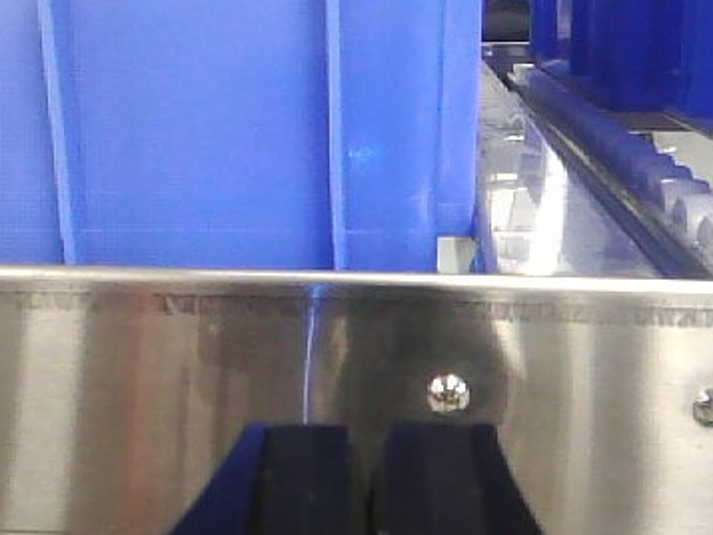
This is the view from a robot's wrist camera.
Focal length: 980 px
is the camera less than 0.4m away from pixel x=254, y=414 yes
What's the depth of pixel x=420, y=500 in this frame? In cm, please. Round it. Pixel x=420, y=500 sits about 10cm away.
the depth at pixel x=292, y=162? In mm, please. Roughly 246mm.
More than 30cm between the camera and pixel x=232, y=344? no
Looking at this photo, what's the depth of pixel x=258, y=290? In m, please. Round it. Looks like 0.21m.
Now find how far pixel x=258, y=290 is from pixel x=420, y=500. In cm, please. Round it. Estimated: 12cm.
